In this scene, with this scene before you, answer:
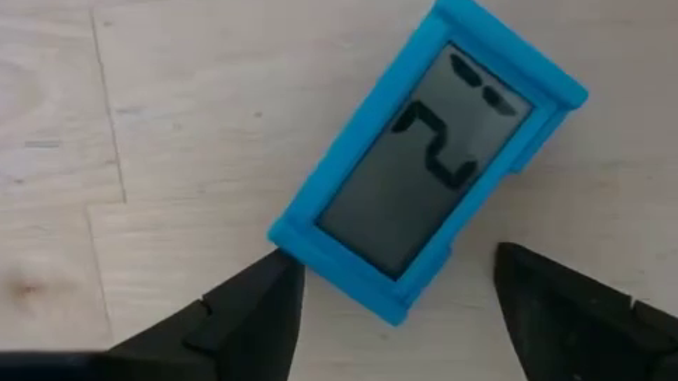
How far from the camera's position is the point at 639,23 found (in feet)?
0.286

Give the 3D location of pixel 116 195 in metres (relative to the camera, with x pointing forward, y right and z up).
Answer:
(0.114, -0.055, -0.001)

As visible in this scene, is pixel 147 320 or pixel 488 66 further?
pixel 147 320

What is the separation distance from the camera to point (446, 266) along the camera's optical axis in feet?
0.342

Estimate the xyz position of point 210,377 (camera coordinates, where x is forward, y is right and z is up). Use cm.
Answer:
(5.7, -1.6, -2.3)

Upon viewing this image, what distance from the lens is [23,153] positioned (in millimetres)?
115

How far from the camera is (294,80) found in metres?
0.101

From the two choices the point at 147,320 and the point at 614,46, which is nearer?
the point at 614,46

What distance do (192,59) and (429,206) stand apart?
6.2cm

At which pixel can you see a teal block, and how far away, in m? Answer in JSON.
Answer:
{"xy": [426, 150], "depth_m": 0.085}

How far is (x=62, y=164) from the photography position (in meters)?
0.114

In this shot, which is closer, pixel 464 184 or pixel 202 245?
pixel 464 184

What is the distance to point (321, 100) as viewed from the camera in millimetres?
101

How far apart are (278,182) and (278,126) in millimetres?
13

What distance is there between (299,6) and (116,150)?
5.6 cm

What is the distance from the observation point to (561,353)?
7.7cm

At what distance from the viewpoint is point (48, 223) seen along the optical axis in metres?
0.119
